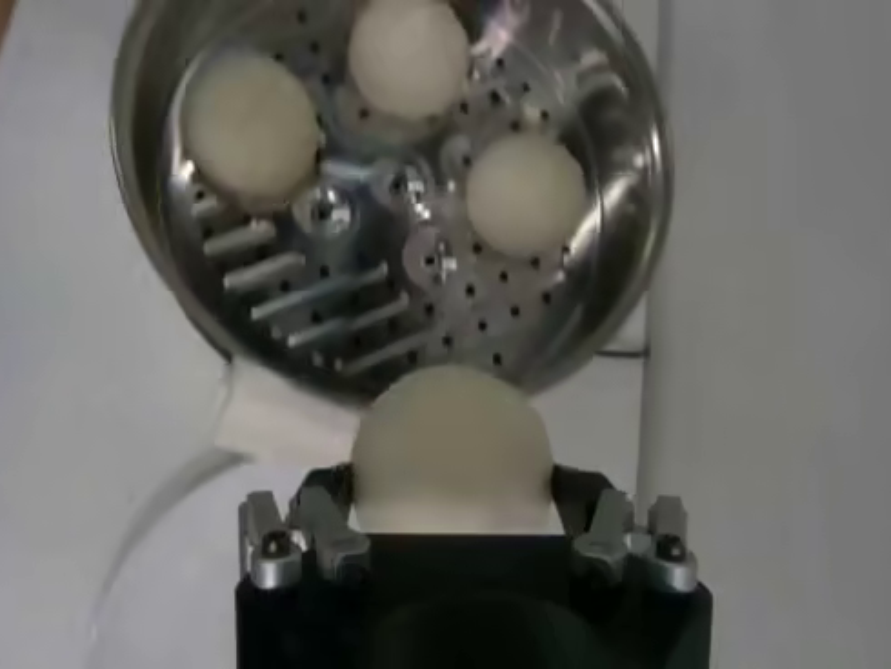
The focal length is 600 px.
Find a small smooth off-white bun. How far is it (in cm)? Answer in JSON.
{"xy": [250, 122], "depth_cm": 32.5}
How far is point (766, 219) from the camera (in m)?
0.46
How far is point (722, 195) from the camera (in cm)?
51.4
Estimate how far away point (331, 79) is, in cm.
37.6
